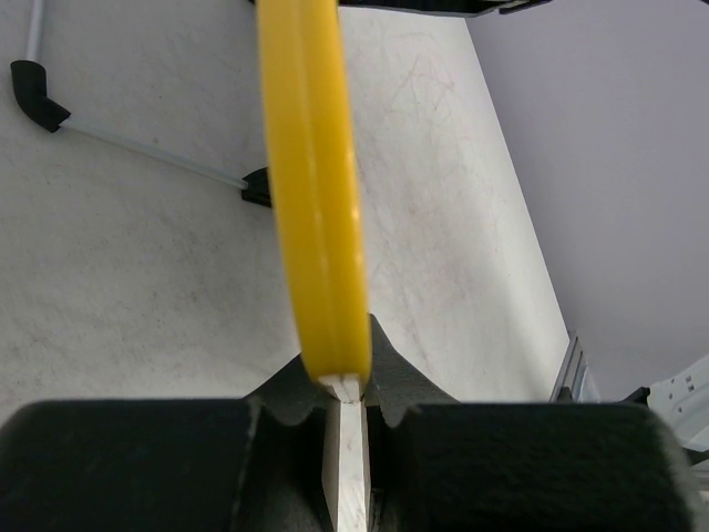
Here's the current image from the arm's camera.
how much farther the spot at pixel (531, 284) is than the spot at pixel (3, 313)	54 cm
estimated depth of the spot at pixel (451, 161)	52 cm
closest between the spot at pixel (382, 101) and the spot at pixel (490, 142)	the spot at pixel (382, 101)
distance between the spot at pixel (531, 284) and the spot at pixel (687, 94)	37 cm
the spot at pixel (595, 28) camera distance	70 cm
depth reading for the spot at pixel (687, 94)	66 cm
Euclidean distance the spot at pixel (382, 101) to the spot at pixel (595, 28)	52 cm
